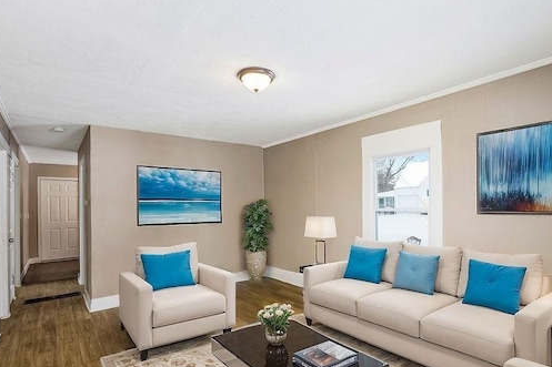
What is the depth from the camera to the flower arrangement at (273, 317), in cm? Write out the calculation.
Edge pixels: (257, 314), (292, 314)
True span across the view ≈ 23.3 cm
Span in the image = 292 − 257 = 35 px
Focal length ≈ 340 px
Depth = focal length × true span ÷ span in the image = 340 × 23.3 ÷ 35 = 226.3 cm
